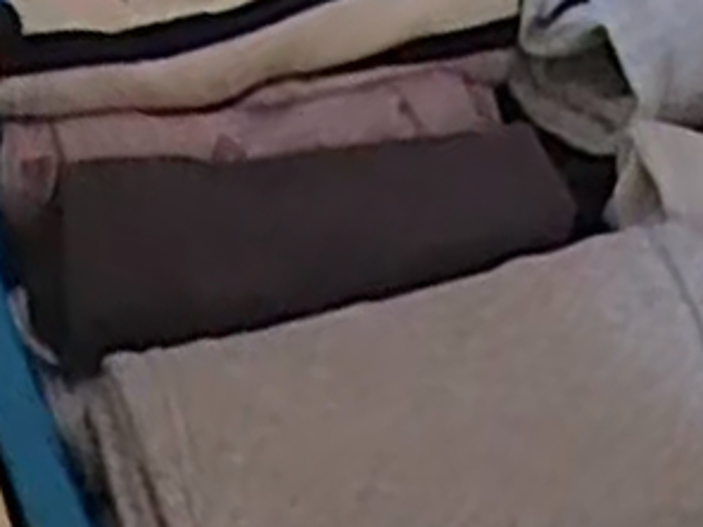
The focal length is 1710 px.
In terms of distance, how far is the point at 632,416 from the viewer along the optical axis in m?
0.613

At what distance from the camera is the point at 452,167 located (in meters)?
0.745

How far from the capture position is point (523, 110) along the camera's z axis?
831 mm

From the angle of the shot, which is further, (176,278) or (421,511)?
(176,278)

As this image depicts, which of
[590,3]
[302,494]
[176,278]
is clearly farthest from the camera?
[590,3]

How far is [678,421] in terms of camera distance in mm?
616

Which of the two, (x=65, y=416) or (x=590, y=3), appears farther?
(x=590, y=3)

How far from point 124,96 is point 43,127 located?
1.49 inches

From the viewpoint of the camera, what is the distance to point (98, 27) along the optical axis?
73.8 centimetres

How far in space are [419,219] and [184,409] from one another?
6.31 inches

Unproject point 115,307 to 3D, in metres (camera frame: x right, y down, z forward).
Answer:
(-0.091, 0.017, 0.651)

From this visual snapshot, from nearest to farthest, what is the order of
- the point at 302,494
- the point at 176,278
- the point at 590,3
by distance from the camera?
the point at 302,494 → the point at 176,278 → the point at 590,3

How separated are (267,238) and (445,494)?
0.149 m

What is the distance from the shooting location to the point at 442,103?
81.7 centimetres

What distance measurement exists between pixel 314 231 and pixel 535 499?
0.160m

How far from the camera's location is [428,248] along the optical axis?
2.312 feet

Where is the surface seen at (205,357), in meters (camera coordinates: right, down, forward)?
(-0.055, 0.035, 0.636)

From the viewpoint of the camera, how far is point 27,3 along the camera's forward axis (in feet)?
2.403

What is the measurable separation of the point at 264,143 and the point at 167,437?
0.722 ft

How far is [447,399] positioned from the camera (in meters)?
0.609

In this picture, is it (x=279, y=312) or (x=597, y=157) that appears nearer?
(x=279, y=312)

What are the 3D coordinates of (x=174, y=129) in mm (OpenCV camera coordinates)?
(-80, -60, 765)

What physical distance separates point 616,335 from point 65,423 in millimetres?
220
